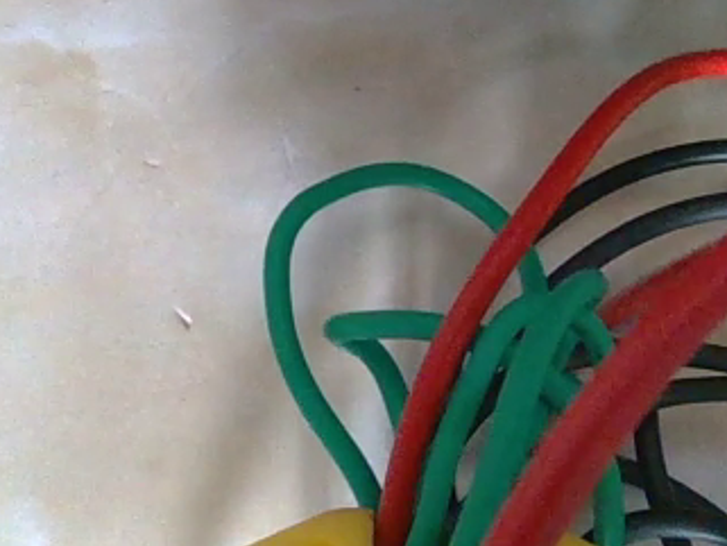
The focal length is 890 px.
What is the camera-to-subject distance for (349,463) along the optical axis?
109mm

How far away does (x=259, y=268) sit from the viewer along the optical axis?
0.382ft

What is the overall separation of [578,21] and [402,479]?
77 mm

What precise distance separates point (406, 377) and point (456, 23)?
2.02 inches

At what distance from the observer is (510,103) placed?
126 mm

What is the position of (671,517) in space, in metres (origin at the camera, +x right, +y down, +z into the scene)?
(0.038, 0.030, 0.110)

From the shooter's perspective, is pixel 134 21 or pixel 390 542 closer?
pixel 390 542

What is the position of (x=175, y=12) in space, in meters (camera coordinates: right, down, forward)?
(-0.026, -0.036, 0.121)

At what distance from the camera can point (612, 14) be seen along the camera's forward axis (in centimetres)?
13.1

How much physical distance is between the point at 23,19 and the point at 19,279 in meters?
0.04

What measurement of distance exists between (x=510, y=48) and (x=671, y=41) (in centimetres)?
2.6

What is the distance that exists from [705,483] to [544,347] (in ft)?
0.17

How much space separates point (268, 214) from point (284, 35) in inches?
1.01

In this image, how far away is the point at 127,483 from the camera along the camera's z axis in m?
0.11

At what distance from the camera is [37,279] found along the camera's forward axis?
0.369 feet

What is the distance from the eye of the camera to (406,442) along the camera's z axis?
88 millimetres

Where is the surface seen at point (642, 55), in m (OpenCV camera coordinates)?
(0.042, -0.033, 0.131)

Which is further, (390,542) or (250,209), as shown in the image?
(250,209)

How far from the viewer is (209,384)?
11.3 cm

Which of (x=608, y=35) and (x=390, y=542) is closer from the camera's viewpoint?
(x=390, y=542)

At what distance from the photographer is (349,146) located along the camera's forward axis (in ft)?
0.40
